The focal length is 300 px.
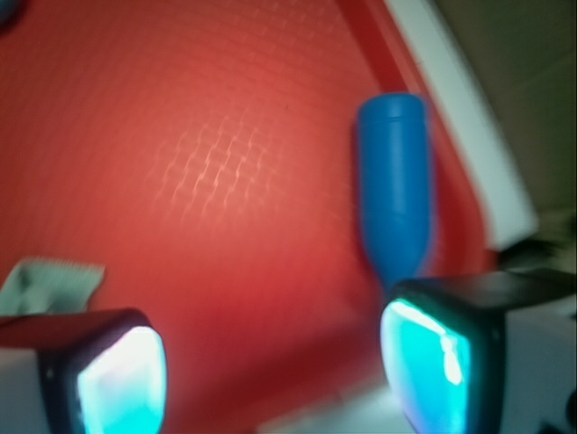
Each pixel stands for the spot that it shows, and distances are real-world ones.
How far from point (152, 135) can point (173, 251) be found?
65 mm

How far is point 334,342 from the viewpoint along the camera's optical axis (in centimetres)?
15.9

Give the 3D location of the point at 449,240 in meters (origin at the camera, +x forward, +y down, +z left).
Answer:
(0.158, 0.011, -0.094)

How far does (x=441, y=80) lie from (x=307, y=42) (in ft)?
0.288

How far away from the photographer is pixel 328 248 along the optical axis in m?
0.164

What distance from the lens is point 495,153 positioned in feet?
0.590

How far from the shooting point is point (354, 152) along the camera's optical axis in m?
0.168

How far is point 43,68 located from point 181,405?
0.206 m

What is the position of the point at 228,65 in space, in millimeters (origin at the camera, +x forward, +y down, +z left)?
(167, -89, 26)

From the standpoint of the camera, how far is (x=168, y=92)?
0.163m

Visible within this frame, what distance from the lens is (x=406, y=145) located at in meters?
0.137

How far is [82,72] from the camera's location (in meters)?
0.161

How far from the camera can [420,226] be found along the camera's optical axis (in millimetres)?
136

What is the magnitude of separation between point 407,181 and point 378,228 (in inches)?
1.00

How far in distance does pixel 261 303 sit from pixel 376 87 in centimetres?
14.0

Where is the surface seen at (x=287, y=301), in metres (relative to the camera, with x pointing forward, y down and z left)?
(0.160, 0.043, -0.007)

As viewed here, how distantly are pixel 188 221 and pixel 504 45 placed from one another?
0.203m

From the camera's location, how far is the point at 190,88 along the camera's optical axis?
0.539 feet
